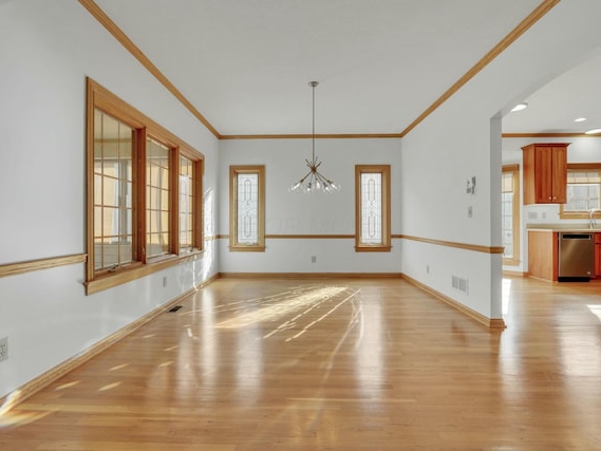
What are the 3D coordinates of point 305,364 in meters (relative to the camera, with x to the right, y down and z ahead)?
(0.04, 1.09, 2.76)

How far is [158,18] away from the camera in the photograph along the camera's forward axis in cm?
299

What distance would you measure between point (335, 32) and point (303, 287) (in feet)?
13.2

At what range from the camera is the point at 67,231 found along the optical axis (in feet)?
8.43

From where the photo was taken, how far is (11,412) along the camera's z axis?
6.63ft

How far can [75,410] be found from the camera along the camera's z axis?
207 cm

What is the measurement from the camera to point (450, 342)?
10.9 ft

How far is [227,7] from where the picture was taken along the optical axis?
9.35 ft

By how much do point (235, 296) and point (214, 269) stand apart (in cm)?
171

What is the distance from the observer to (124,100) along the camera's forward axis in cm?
334

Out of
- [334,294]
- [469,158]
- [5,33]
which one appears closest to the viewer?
[5,33]

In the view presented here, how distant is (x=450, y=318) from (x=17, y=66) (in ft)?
14.9

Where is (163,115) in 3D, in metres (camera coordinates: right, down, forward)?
(-1.68, -1.34, 4.27)

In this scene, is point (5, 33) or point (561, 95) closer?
point (5, 33)

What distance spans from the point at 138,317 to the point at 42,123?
2.15m

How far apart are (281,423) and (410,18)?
3238 millimetres

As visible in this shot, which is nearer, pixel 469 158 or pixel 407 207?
pixel 469 158

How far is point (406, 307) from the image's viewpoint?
462 cm

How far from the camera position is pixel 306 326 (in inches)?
148

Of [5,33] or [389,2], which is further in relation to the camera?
[389,2]

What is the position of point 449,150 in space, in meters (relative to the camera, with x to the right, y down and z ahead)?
(2.02, -1.02, 4.83)

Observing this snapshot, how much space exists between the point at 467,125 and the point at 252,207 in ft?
13.9

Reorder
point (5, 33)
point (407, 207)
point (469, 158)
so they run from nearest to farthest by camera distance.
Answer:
point (5, 33) → point (469, 158) → point (407, 207)
